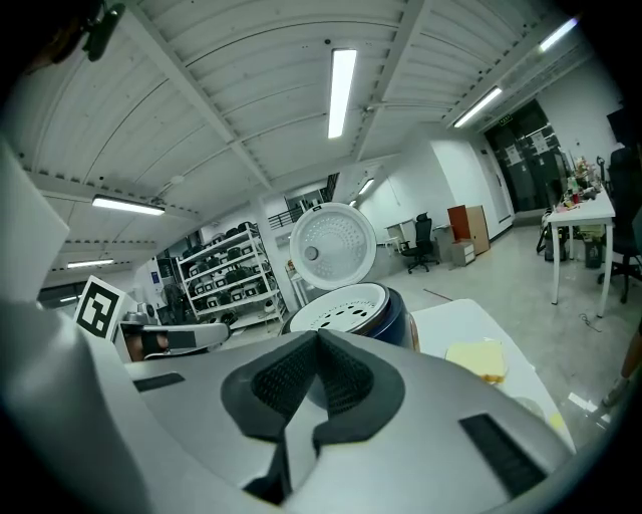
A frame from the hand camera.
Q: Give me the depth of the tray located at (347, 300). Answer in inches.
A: 15.8
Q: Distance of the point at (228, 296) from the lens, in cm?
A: 281.3
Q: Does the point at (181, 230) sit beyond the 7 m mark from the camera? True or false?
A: False
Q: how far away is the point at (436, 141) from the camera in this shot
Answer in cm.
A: 211.2
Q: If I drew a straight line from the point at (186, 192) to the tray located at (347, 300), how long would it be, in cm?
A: 332.5
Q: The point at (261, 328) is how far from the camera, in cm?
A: 259.3
